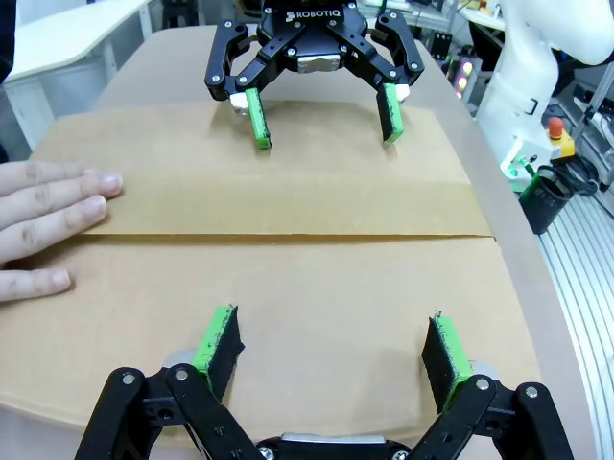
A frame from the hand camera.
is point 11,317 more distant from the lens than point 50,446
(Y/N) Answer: N
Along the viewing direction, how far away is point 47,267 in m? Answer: Point 47,267 sits about 0.165 meters away.
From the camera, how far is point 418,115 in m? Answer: Somewhere near 0.273 meters.
